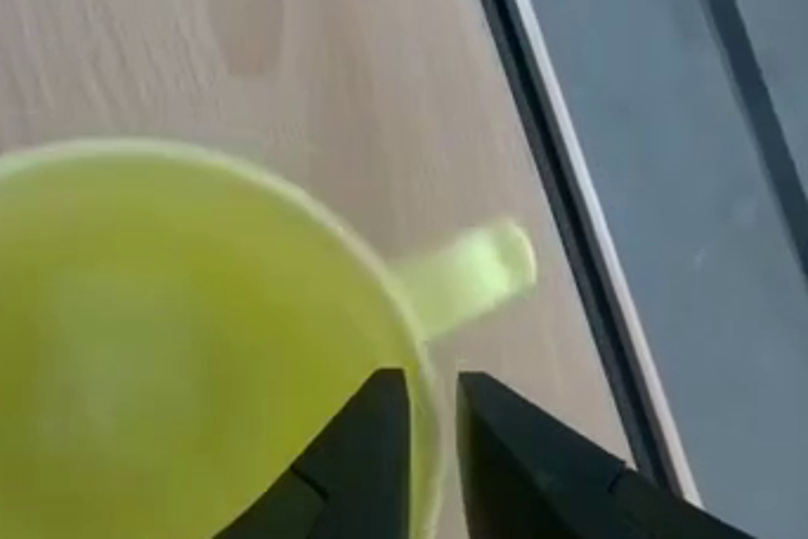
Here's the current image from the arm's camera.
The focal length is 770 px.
Euclidean distance to the handle from fingertips (centimeters): 11.3
